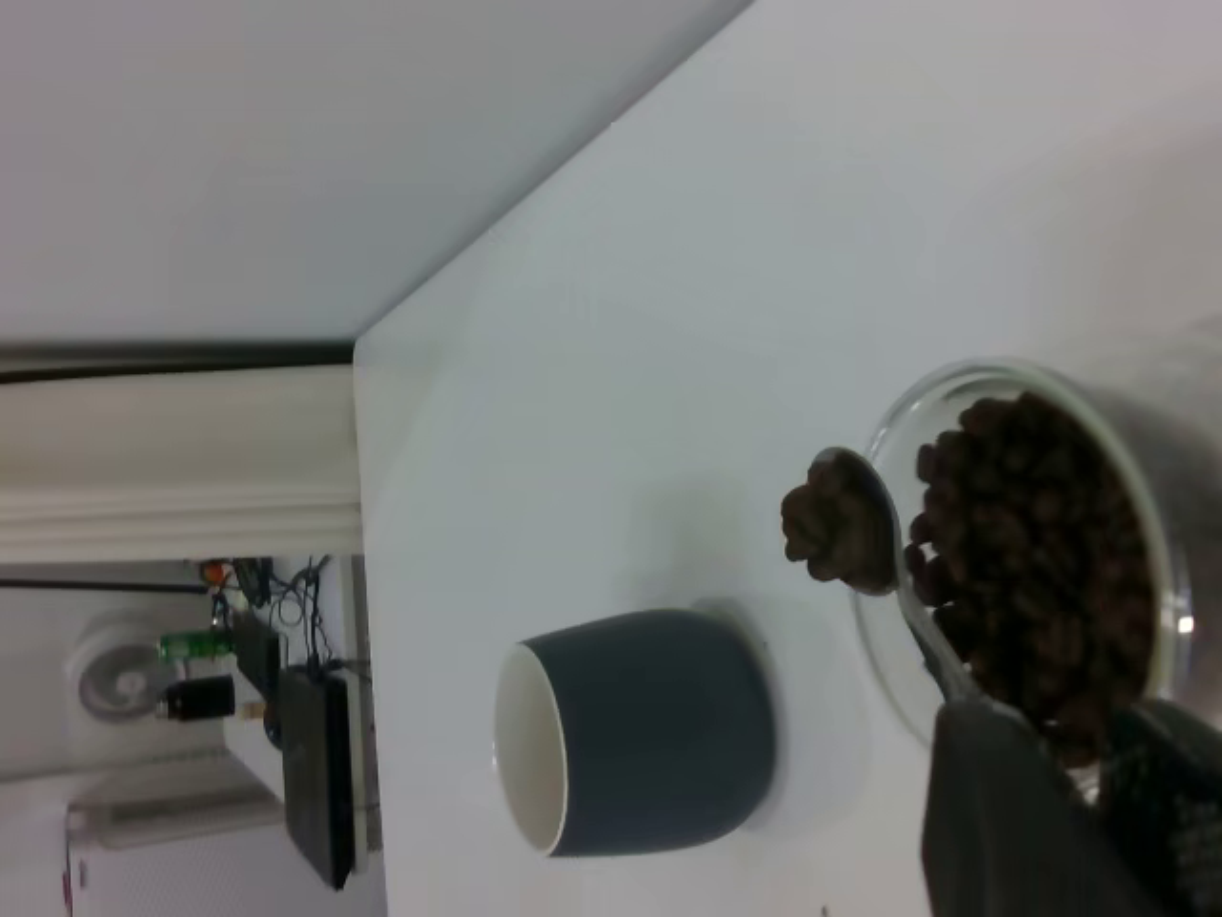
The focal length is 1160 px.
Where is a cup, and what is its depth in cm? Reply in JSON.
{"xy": [634, 717], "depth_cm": 41.1}
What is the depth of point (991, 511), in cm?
23.9
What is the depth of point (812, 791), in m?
0.42
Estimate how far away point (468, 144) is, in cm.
56.4
